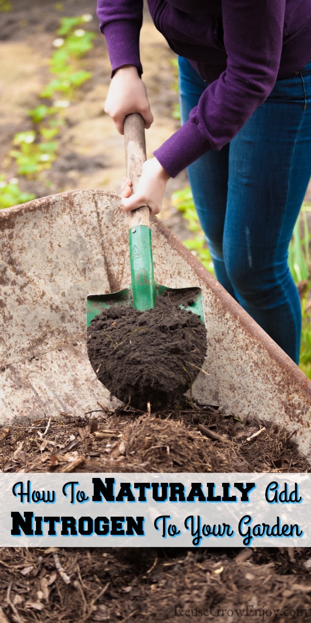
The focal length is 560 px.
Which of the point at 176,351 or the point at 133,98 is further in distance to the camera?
the point at 133,98

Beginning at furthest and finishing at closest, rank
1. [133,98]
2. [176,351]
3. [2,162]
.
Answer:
[2,162], [133,98], [176,351]

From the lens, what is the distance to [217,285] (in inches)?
56.9

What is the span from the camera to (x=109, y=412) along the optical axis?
1.39 m

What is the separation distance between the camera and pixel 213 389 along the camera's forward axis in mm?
1437

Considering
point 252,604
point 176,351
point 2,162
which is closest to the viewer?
point 252,604

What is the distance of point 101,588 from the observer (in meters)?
0.96

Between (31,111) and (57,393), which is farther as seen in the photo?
(31,111)

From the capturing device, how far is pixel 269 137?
129 cm

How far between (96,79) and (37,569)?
391 cm

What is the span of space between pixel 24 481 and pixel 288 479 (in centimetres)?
54

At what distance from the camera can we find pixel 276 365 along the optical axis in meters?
1.30

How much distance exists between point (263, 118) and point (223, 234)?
412 mm

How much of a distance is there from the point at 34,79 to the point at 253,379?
3664 millimetres

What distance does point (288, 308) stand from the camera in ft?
5.07

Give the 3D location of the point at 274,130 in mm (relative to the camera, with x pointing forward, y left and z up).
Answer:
(1277, -273, 415)

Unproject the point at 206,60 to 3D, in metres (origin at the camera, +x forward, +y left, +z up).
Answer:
(1.26, -0.12, 0.57)

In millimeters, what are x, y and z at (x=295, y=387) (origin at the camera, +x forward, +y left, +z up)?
(1264, -318, -172)

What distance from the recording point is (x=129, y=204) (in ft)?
4.27

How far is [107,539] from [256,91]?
87 cm

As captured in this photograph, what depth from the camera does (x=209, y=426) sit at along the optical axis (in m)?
1.32

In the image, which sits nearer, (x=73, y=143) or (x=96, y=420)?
(x=96, y=420)

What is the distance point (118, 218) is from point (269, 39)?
28.4 inches
